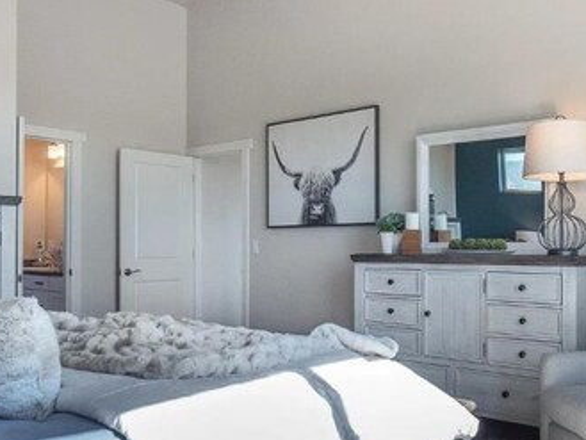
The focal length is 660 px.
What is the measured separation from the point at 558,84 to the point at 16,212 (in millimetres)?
3008

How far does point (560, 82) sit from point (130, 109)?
11.2 ft

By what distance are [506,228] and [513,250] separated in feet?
0.45

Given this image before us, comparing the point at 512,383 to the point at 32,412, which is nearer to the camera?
the point at 32,412

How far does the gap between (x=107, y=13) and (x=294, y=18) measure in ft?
4.93

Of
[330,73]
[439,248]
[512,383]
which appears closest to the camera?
[512,383]

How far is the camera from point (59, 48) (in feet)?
17.0

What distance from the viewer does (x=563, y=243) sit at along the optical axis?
3.47 metres

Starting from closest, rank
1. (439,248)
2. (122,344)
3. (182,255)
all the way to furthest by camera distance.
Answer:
(122,344)
(439,248)
(182,255)

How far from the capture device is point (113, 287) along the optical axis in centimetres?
537

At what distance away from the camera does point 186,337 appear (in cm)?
202

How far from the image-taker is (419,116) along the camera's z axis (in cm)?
427

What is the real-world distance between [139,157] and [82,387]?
13.7 feet

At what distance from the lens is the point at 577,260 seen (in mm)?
3105

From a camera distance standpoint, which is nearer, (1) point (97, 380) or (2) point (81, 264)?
(1) point (97, 380)

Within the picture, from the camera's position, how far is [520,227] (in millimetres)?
3638

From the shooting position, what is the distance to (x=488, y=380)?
133 inches

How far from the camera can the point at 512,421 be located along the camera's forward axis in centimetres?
326

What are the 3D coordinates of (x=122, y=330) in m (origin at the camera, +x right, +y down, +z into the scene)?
(-0.50, 0.33, 2.06)

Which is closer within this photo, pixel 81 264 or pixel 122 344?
pixel 122 344

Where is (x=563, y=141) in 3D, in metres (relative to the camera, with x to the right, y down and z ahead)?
(1.34, -0.39, 3.17)

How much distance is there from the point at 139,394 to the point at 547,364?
6.07 feet

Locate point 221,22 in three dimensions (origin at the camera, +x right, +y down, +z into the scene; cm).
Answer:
(-57, -163, 567)
